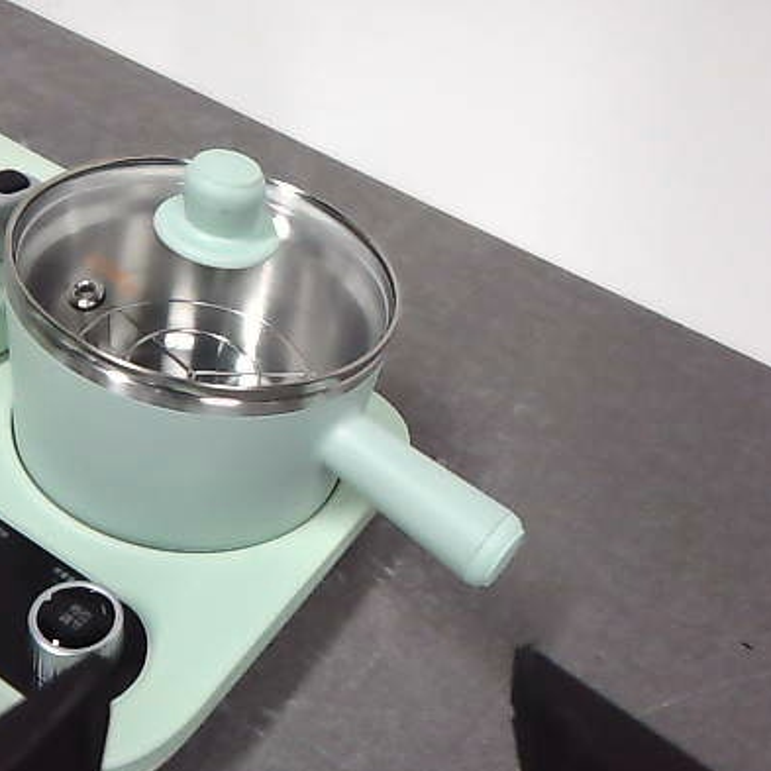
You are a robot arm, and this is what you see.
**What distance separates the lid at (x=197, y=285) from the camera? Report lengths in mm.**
367

